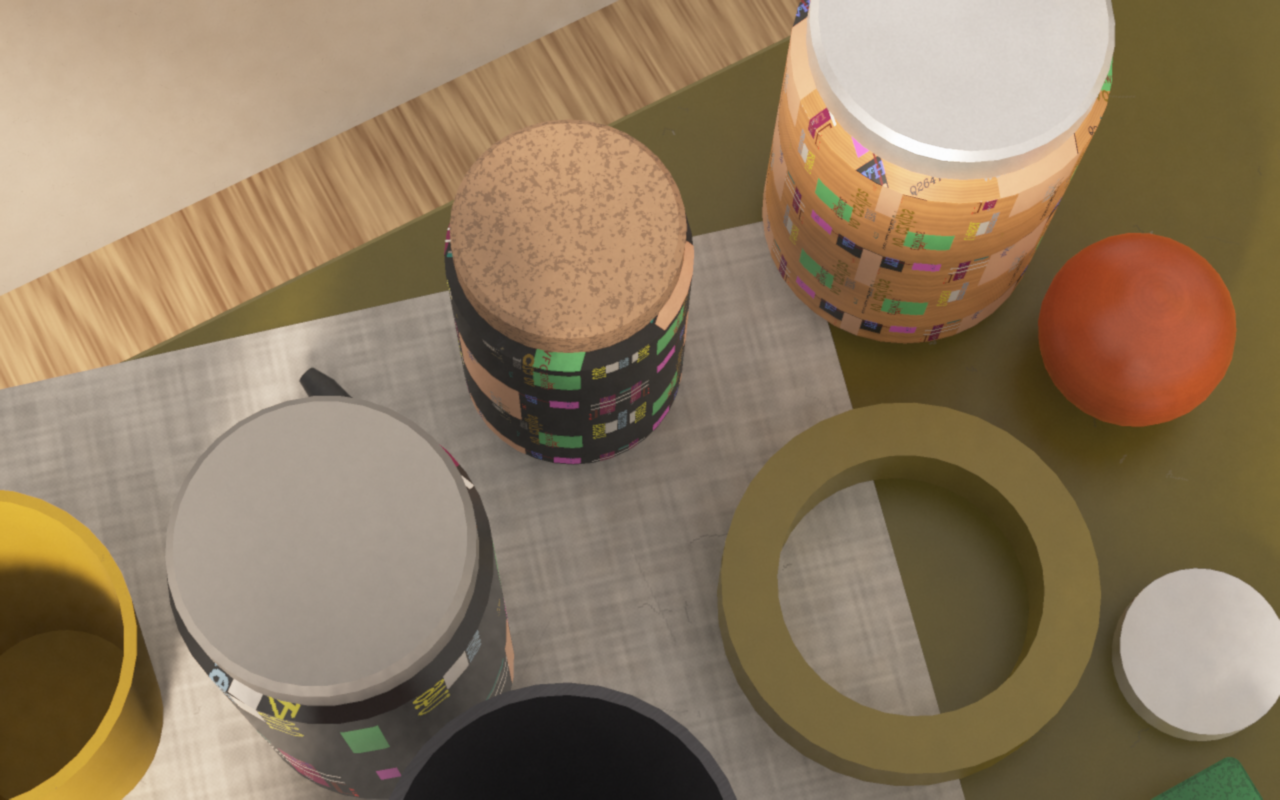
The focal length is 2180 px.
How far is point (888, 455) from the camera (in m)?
0.631
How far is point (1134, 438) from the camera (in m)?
0.659
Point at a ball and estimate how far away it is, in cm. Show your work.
Location: (1137, 329)
Edge pixels: (1038, 330), (1235, 330)
Apparent span = 1235 − 1038 = 197 px
True span ≈ 5.5 cm
Distance = focal length × true span ÷ apparent span = 2180 × 5.5 ÷ 197 = 60.9 cm
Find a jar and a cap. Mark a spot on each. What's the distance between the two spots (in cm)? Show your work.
Jar: at (570, 289), depth ≈ 55.2 cm
Cap: at (1198, 654), depth ≈ 62.7 cm
Offset across the image ≈ 20.5 cm
Depth offset = 62.7 − 55.2 = 7.5 cm
Total distance = √(offset across the image² + depth offset²) = √(20.5² + 7.5²) = 21.8 cm
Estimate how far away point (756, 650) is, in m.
0.612
